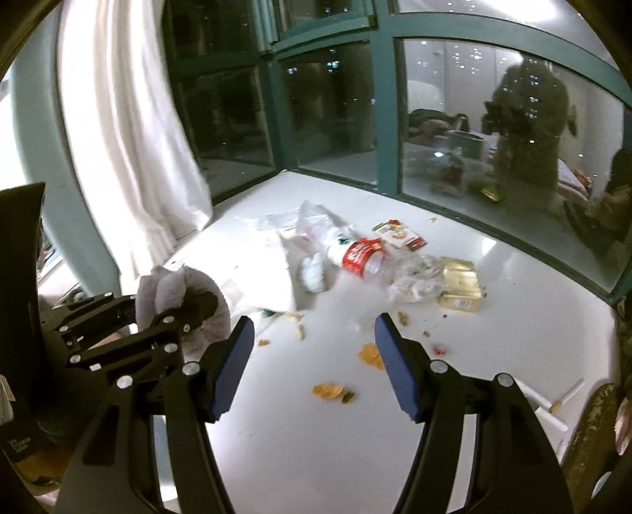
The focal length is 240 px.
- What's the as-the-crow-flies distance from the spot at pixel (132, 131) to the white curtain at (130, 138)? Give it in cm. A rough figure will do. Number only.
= 2
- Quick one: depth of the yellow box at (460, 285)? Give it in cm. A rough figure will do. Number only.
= 37
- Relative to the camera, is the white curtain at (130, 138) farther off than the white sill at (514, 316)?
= yes
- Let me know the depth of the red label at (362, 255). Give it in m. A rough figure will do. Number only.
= 0.43
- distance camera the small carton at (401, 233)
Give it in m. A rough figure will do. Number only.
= 0.55
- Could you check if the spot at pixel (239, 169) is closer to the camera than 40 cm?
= no
